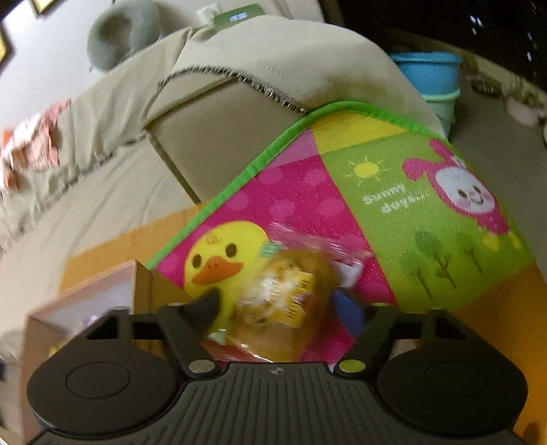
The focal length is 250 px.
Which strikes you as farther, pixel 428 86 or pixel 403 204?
pixel 428 86

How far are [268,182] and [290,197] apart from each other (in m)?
0.03

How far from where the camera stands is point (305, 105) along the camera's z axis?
220 mm

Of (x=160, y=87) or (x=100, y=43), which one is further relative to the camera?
(x=100, y=43)

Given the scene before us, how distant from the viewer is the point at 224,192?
0.26m

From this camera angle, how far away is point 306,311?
0.13 meters

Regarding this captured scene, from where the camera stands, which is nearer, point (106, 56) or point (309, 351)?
point (309, 351)

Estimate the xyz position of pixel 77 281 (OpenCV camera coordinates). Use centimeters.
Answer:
(-29.4, 7.6, 28.6)

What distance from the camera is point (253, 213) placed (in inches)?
9.54

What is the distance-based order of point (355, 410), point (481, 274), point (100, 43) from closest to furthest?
point (355, 410), point (481, 274), point (100, 43)

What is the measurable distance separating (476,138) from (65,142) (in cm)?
179.9

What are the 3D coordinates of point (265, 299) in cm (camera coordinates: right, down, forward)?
(-0.6, 3.7, 13.2)

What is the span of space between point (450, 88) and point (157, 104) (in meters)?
0.98

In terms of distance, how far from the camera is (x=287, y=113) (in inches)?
8.99

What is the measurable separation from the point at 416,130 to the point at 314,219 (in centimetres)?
17.2

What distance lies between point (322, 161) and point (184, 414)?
0.25 metres

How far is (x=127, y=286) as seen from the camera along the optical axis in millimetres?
169

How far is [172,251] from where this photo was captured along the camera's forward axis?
9.65 inches

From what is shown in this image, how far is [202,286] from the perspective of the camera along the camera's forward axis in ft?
0.69

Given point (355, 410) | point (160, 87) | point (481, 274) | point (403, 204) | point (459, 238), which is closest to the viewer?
point (355, 410)

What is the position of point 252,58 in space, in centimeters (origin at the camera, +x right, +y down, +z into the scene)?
(-2.3, -15.6, 19.6)

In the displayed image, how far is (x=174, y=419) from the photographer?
0.04 m

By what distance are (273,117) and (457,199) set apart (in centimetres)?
18.6
